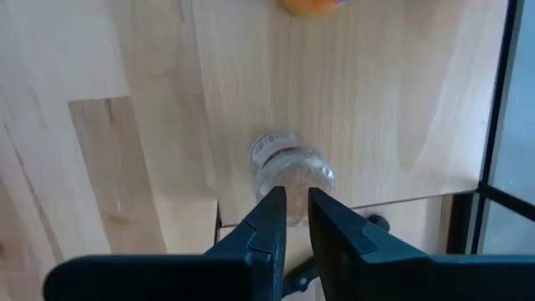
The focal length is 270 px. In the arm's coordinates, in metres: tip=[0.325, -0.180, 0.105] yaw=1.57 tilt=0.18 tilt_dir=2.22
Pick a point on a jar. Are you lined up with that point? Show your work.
Jar: pixel (288, 164)
Spot straight below the gripper: (288, 180)
Offset right in the image ≈ 0.001 m
Offset up in the image ≈ 0.007 m
Image right, in the arm's axes = (cos(yaw), sin(yaw)) = (cos(1.57), sin(1.57)) = (0.001, 1.000)
Image up, in the arm's axes = (-sin(yaw), cos(yaw)) = (-1.000, 0.001)
Move = offset right × image right + offset up × image up = 0.001 × (0.001, 1.000) + 0.007 × (-1.000, 0.001) = (-0.007, 0.001) m
New position = tip + move = (0.325, -0.180) + (-0.007, 0.001) = (0.318, -0.179) m
Length of the move = √((-0.007)² + 0.001²) = 0.007 m
Lined up (within 0.02 m)? 0.007 < 0.02, so yes
